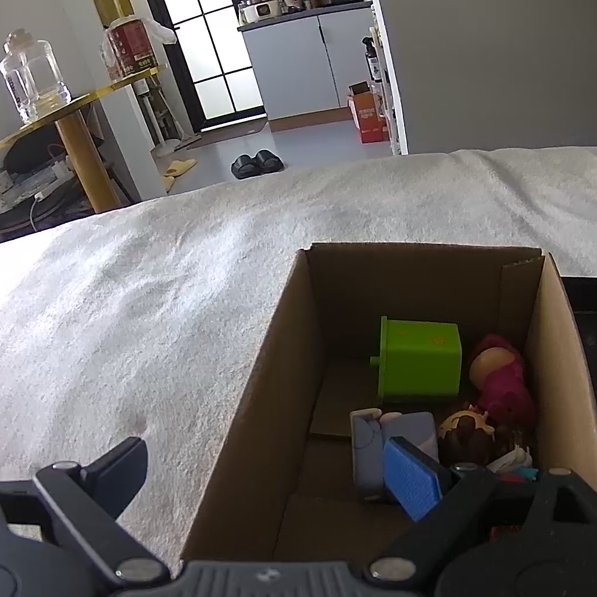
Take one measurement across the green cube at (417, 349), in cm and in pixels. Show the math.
Real span: about 4.4 cm
Edge pixels: (412, 400), (420, 321)
Span in the image = sqrt((420 - 412)^2 + (400 - 321)^2) = 79 px
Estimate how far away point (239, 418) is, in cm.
16.6
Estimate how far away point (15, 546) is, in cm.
5.8
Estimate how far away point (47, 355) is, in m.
0.42
